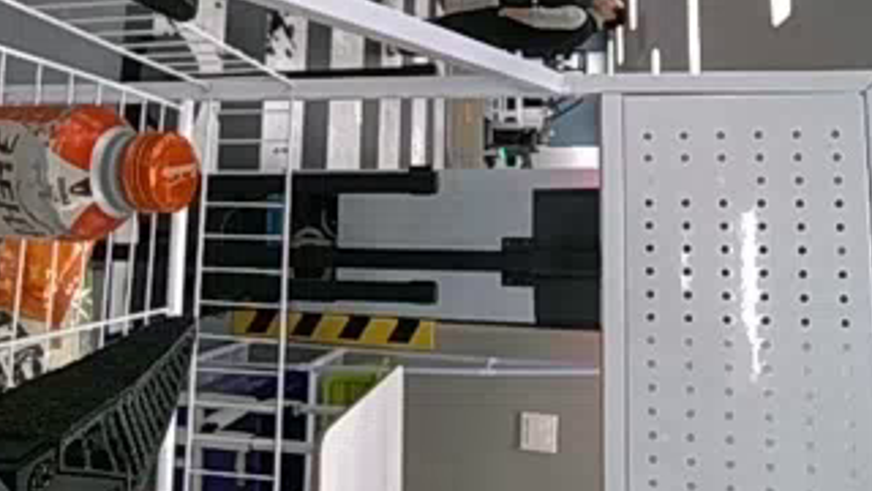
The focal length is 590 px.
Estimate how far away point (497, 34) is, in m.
4.00
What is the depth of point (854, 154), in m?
0.40
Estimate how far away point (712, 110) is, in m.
0.42
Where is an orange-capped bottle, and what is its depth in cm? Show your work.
Position in the image: (50, 173)
Edge pixels: (68, 107), (68, 238)
Span in pixels = 238 - 107 = 131 px
Real span ≈ 6.2 cm
Depth = focal length * real span / span in pixels = 590 * 6.2 / 131 = 27.9 cm
